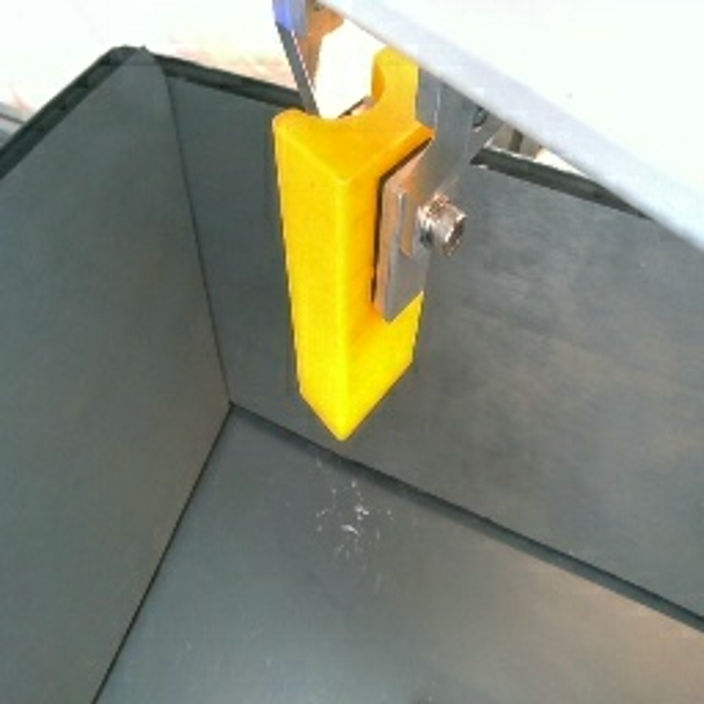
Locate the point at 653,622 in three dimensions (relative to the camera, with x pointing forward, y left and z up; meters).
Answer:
(0.323, -0.234, -0.152)

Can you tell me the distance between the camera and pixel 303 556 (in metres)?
0.341

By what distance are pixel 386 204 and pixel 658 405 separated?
294 millimetres

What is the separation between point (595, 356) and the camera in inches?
12.43

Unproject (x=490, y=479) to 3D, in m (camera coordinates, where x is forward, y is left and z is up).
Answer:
(0.341, -0.117, -0.074)

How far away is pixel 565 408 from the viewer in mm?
324

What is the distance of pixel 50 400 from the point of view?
0.955ft

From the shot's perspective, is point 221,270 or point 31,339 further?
point 221,270

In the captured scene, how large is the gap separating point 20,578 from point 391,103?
0.306 m

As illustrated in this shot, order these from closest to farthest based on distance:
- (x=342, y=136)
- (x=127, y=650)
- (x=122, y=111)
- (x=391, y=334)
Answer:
(x=342, y=136)
(x=391, y=334)
(x=127, y=650)
(x=122, y=111)

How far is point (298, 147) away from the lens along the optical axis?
117 millimetres

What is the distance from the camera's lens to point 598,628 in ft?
1.051

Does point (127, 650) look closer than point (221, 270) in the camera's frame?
Yes

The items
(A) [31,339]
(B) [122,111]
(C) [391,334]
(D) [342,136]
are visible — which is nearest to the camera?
(D) [342,136]

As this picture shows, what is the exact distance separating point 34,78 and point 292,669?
0.674 m

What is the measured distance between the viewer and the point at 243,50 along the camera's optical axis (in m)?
0.431

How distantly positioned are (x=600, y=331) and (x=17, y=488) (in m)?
0.407

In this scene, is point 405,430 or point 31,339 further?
point 405,430

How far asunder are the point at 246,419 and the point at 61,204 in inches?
7.51

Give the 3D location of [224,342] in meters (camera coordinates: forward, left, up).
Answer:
(0.387, 0.108, 0.009)

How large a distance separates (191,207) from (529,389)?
1.011ft

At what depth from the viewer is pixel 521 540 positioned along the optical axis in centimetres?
34.8

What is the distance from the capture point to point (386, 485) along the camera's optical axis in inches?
14.50
